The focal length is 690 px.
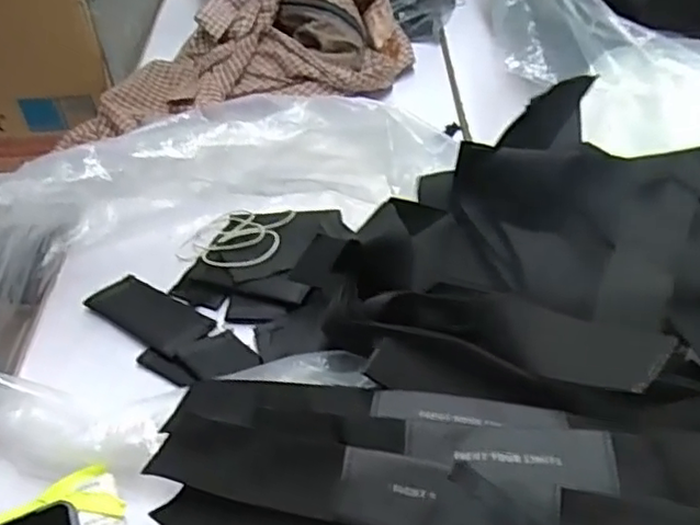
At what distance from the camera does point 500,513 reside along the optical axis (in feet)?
0.851

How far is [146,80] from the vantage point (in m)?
0.744

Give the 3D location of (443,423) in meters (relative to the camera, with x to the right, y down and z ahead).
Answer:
(0.049, 0.085, 0.366)

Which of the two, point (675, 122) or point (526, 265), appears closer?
point (526, 265)

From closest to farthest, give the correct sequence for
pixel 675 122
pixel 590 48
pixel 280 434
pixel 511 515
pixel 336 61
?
pixel 511 515, pixel 280 434, pixel 675 122, pixel 590 48, pixel 336 61

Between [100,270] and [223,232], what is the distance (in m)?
0.110

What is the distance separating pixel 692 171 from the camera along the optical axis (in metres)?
0.467

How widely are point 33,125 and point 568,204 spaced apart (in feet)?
2.015

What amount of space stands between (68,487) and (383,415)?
19.9 centimetres

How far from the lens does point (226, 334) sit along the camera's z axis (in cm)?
53.6

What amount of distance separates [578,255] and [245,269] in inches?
10.31

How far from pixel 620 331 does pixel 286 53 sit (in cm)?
50.6

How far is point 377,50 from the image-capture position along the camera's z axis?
0.807 meters

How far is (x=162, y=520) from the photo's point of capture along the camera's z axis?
0.365 meters

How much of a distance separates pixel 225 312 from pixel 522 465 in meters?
0.281

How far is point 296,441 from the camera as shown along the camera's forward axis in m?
0.355

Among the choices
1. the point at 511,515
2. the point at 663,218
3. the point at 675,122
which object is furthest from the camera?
the point at 675,122

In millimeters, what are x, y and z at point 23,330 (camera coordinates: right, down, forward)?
(-266, 55, 550)

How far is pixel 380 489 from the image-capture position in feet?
1.122

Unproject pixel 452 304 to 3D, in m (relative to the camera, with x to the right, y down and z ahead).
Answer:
(0.076, 0.031, 0.512)

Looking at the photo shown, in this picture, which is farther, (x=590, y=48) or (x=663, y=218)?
(x=590, y=48)

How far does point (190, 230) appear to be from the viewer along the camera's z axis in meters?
0.629
